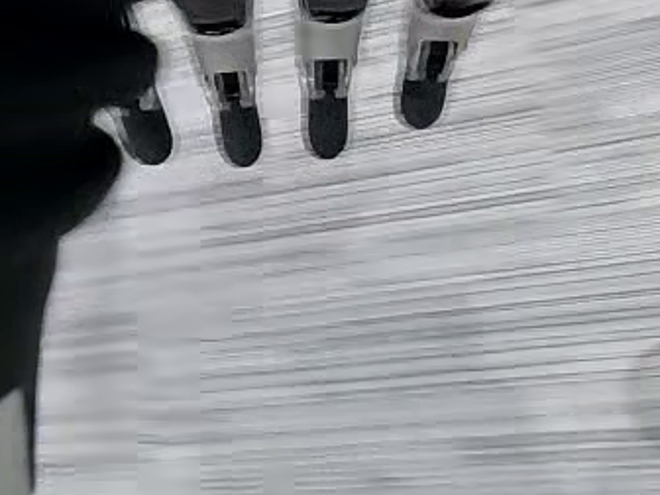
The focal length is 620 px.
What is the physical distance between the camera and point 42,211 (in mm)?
52

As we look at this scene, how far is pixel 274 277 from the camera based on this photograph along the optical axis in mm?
724

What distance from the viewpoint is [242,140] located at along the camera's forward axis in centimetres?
19.2

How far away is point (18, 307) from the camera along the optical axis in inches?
2.24

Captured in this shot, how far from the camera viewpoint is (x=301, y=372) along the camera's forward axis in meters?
0.713

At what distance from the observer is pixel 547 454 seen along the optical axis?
2.186 ft

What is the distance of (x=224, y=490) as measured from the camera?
0.713m

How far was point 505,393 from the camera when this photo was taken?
0.679m

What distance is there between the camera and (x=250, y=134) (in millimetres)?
191
